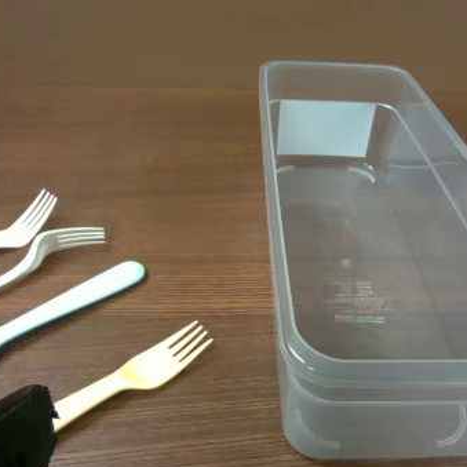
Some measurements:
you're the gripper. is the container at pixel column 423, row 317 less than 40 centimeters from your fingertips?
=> Yes.
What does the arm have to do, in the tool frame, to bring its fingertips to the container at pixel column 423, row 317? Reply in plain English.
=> The TCP reaches the container at pixel column 423, row 317 after a tool-frame translation of 11 centimeters right, 11 centimeters down and 19 centimeters forward.
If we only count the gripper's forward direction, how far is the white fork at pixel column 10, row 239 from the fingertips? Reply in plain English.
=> Moving straight along its axis, the tool tip reaches the level of the white fork at pixel column 10, row 239 after 24 centimeters.
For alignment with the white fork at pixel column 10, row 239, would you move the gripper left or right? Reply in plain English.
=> The lateral correction needed for the white fork at pixel column 10, row 239 is to the left.
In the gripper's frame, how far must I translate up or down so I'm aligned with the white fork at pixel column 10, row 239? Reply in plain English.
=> For the arm to point straight at the white fork at pixel column 10, row 239, its up/down shift in the end effector's frame is 7 centimeters down.
